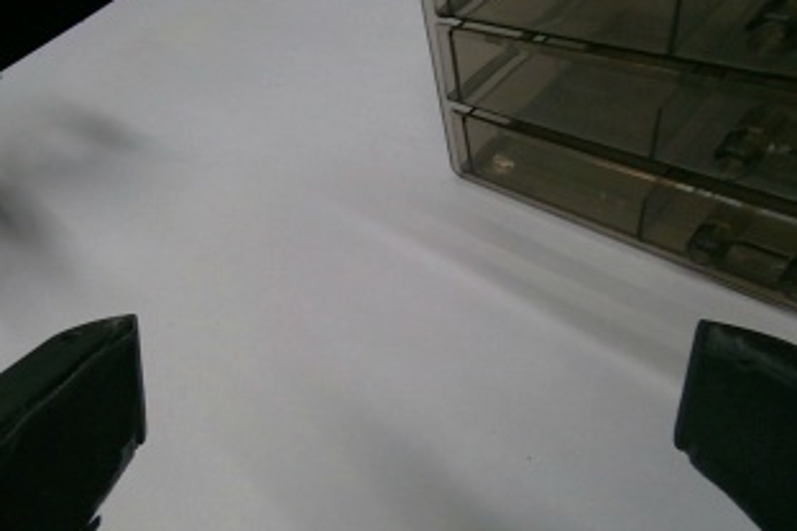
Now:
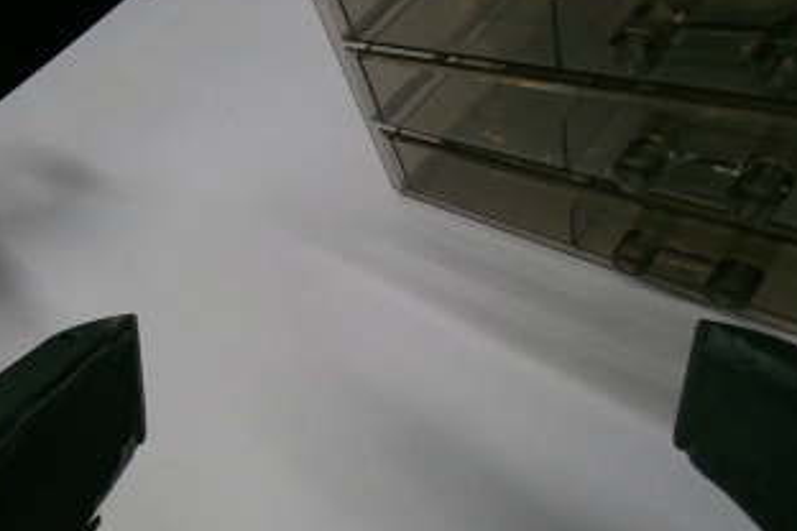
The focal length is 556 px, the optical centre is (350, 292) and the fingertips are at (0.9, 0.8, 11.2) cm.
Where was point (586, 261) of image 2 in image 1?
[648, 253]
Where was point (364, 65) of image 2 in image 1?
[453, 41]
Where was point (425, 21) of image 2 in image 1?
out of view
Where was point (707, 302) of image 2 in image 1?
[773, 297]
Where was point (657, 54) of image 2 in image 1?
[791, 42]
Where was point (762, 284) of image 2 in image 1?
out of view
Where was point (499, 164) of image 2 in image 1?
[573, 149]
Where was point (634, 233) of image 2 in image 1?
[708, 225]
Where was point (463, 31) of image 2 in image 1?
[556, 9]
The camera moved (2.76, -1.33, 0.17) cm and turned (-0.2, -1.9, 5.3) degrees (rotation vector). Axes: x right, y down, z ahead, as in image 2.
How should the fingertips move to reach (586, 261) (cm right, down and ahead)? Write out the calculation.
Same point in image 1: (648, 253)
Lens distortion: small
Without the rotation = (648, 253) rotated by (0.2, 1.9, -5.3) degrees = (667, 222)
Parallax in x = 667 − 586 = 81 px
Pixels from centre = 667 − 350 = 317 px
Depth = (focal length × move right − pixels from centre × move ahead) ÷ parallax = (556 × 2.76 − 317 × 0.17) ÷ 81 = (1534.56 − 53.89) ÷ 81 = 1480.67 ÷ 81 = 18.3 cm
Right of the camera = (x − centre x) × depth ÷ focal length = (586 − 350) × 18.3 ÷ 556 = 7.8 cm
Down from the camera = (y − centre y) × depth ÷ focal length = (261 − 292) × 18.3 ÷ 556 = -1.0 cm
From the fingertips = (right, down, depth) − fingertips = (7.8, -1.0, 18.3) − (0.9, 0.8, 11.2) = (6.9, -1.8, 7.1) cm
Would the fingertips close on that exact spot? no
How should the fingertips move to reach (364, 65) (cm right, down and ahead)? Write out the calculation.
Same point in image 1: (453, 41)
Lens distortion: small
Without the rotation = (453, 41) rotated by (0.2, 1.9, -5.3) degrees = (448, 28)
Parallax in x = 448 − 364 = 84 px
Pixels from centre = 448 − 350 = 98 px
Depth = (focal length × move right − pixels from centre × move ahead) ÷ parallax = (556 × 2.76 − 98 × 0.17) ÷ 84 = (1534.56 − 16.66) ÷ 84 = 1517.9 ÷ 84 = 18.1 cm
Right of the camera = (x − centre x) × depth ÷ focal length = (364 − 350) × 18.1 ÷ 556 = 0.5 cm
Down from the camera = (y − centre y) × depth ÷ focal length = (65 − 292) × 18.1 ÷ 556 = -7.4 cm
From the fingertips = (right, down, depth) − fingertips = (0.5, -7.4, 18.1) − (0.9, 0.8, 11.2) = (-0.4, -8.2, 6.9) cm
Would the fingertips close on that exact spot? no
